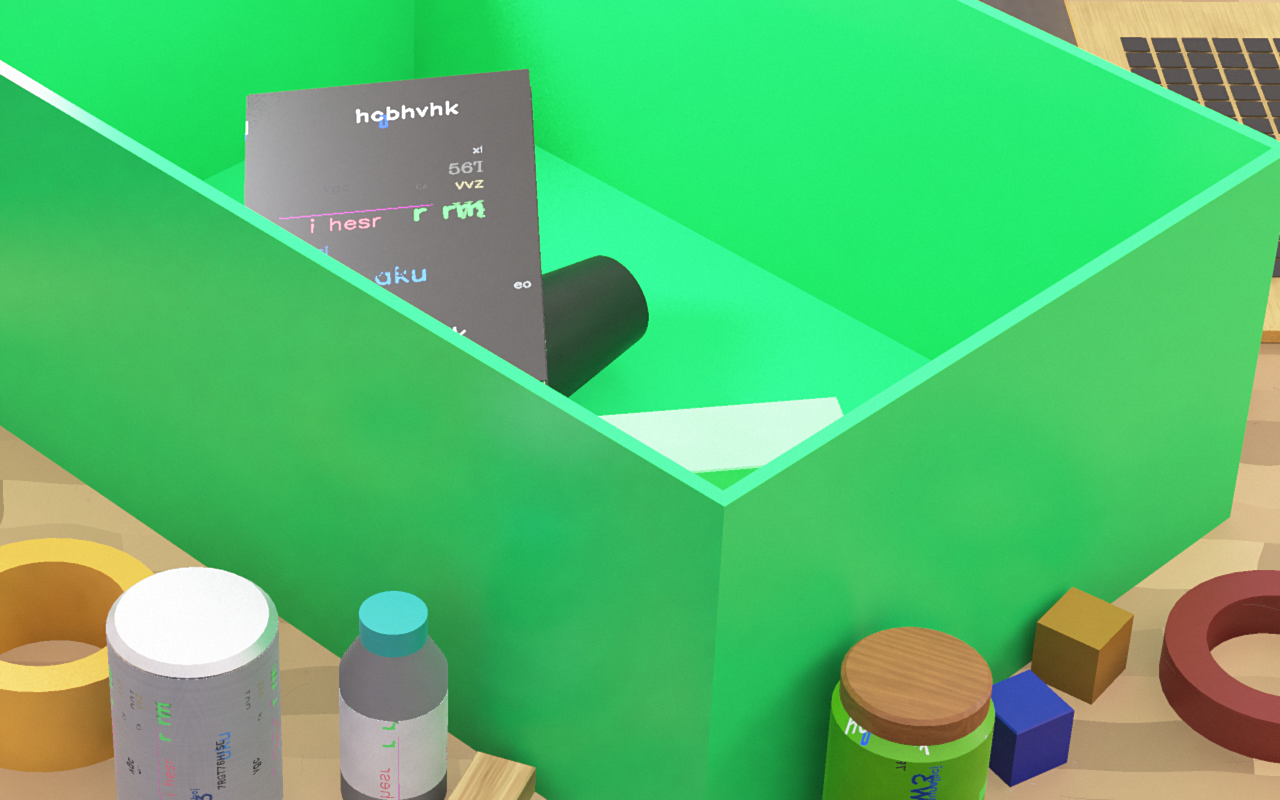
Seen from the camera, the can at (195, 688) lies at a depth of 4.9 ft.
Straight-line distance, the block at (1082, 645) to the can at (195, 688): 1.4 ft.
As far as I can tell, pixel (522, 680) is 5.1 ft from the camera.
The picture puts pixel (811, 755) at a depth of 5.1 ft.
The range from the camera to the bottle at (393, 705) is 5.0 ft.
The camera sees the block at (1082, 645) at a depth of 5.4 ft.
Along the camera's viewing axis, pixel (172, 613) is 5.0 ft out.
